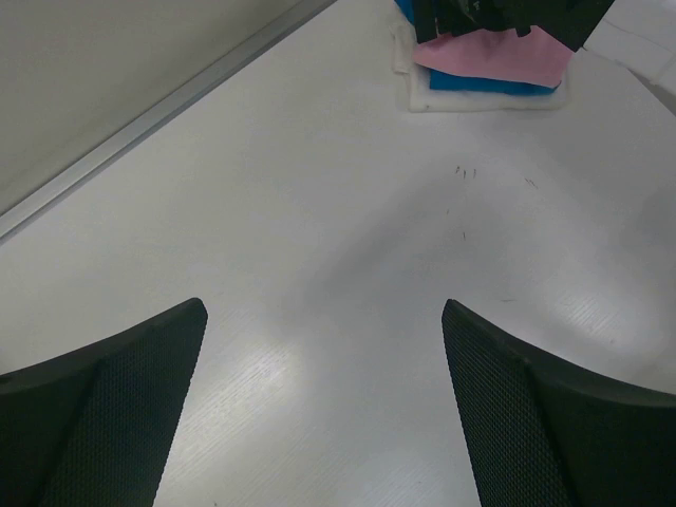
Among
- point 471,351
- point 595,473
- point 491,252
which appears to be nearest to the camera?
point 595,473

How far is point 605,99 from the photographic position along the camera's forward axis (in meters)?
0.572

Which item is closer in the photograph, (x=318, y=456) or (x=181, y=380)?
(x=181, y=380)

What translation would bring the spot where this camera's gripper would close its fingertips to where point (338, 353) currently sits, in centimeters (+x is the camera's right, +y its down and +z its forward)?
(0.7, 9.7, 34.4)

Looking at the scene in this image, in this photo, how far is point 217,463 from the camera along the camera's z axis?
465 millimetres

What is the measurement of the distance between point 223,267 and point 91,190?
0.190 m

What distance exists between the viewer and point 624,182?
55.4 centimetres

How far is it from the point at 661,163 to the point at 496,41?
0.300 m

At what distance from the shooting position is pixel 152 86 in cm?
50.8

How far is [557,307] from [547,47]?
1.020 ft

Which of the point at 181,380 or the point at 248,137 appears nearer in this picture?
the point at 181,380

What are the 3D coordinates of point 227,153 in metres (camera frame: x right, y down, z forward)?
(-0.140, -0.131, 0.524)

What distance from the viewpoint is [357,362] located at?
49.3cm

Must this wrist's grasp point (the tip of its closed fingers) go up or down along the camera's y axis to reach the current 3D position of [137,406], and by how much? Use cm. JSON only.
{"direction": "down", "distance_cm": 1.9}

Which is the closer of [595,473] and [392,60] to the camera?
[595,473]

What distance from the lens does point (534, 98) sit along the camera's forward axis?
21.35 inches

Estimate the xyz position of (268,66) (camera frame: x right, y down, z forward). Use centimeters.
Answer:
(-9.2, -25.4, 54.7)

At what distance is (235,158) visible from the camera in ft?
1.718

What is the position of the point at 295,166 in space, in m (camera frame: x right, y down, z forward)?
(-0.054, -0.115, 0.527)

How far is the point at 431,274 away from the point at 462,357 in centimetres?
40.3

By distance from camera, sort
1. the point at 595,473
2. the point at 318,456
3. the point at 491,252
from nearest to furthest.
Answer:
the point at 595,473
the point at 318,456
the point at 491,252

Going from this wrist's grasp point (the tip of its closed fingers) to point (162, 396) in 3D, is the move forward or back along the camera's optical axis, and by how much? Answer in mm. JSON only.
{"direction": "back", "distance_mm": 38}

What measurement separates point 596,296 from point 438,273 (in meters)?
0.207

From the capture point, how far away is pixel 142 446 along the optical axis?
0.330ft

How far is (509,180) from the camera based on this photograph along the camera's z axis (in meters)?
0.543

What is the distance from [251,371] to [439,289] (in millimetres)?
246

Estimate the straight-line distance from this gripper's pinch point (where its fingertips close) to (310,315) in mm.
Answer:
354
